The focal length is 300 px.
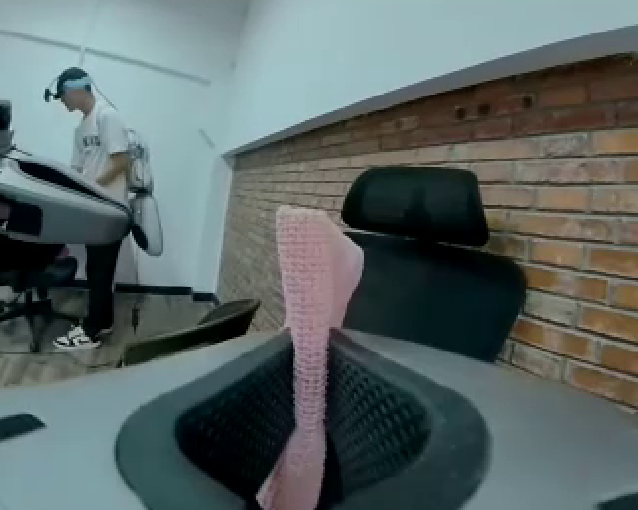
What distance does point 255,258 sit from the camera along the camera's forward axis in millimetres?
2073

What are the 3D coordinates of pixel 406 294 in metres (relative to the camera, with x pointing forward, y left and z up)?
(0.771, -0.225, -0.106)

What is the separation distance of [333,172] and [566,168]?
3.081ft

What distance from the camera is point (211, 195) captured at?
2772 mm

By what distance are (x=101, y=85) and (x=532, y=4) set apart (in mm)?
3187

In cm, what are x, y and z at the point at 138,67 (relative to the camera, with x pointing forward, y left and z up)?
(218.9, 176.3, 171.5)

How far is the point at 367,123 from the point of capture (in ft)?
3.69

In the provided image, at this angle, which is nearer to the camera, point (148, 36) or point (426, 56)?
point (426, 56)

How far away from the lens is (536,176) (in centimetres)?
59.9

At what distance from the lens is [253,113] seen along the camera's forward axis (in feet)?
6.25

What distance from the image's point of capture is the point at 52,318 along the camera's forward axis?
69.30 inches

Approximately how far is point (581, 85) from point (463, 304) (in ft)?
1.92

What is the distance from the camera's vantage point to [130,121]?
2.29m

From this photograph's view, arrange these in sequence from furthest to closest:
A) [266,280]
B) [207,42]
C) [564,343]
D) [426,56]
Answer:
[207,42] > [266,280] > [426,56] > [564,343]

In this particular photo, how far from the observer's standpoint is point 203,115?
2.61 metres

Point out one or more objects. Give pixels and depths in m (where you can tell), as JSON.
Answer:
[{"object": "cloth", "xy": [310, 345]}, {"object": "chair", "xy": [434, 255], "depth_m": 0.760}, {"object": "person", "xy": [93, 148]}]

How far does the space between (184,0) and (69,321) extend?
3.18 meters

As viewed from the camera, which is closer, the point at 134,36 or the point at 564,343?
the point at 564,343
